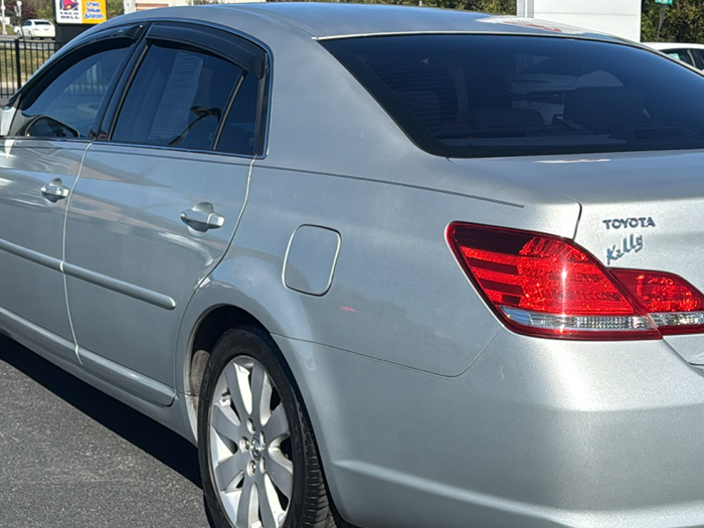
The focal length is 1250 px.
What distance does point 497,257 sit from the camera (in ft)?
8.76

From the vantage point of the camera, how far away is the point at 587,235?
8.56 ft

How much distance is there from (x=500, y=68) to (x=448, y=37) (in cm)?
26

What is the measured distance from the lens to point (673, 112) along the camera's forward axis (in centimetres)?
356

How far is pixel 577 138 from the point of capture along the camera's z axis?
3271mm

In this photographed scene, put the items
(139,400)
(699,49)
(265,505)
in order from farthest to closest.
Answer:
(699,49)
(139,400)
(265,505)

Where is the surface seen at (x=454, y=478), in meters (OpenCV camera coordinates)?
(0.23, 0.48, 2.78)

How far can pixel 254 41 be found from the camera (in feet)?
12.4

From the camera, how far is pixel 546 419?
2.57m

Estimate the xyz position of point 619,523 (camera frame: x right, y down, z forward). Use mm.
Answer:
(566, 550, 2623)

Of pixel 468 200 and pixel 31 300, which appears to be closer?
pixel 468 200

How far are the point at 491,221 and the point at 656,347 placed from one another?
17.5 inches

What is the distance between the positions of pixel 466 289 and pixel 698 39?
47113mm

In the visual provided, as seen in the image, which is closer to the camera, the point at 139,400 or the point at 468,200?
the point at 468,200

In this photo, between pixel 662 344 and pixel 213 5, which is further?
pixel 213 5

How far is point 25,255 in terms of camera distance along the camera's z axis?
4.71 m

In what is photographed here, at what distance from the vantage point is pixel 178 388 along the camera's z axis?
373 cm

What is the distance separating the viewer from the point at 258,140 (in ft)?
11.5

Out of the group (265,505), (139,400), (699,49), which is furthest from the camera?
(699,49)

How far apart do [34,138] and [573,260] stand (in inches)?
112

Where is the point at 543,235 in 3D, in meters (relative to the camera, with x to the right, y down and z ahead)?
(0.40, -0.06, 2.62)

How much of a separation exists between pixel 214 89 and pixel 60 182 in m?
0.84

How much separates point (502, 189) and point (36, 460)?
239cm
